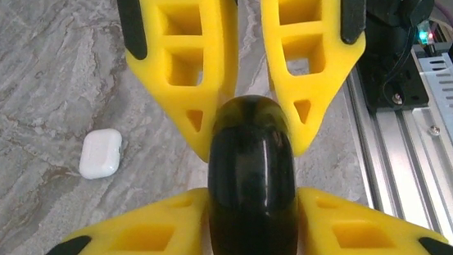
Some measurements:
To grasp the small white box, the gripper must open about 4.5 cm.
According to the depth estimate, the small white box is 36.7 cm from the camera.
